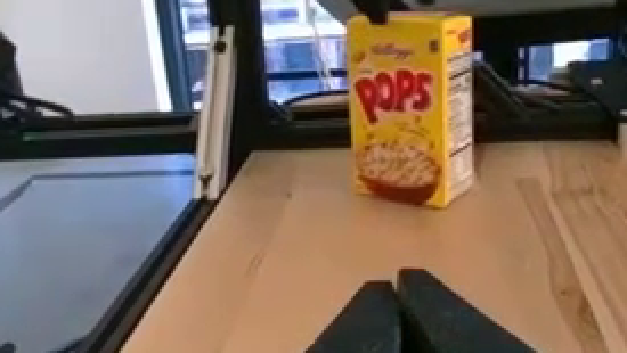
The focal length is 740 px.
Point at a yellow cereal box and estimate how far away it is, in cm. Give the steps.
Location: (409, 55)
Edge pixels: (408, 14), (412, 203)
Span in pixels = sqrt((412 - 408)**2 + (203 - 14)**2) = 189 px
True span ~ 12.8 cm
Distance = focal length * true span / span in pixels = 740 * 12.8 / 189 = 50.1 cm
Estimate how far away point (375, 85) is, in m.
0.496
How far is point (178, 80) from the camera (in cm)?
369.3
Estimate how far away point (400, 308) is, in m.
0.089
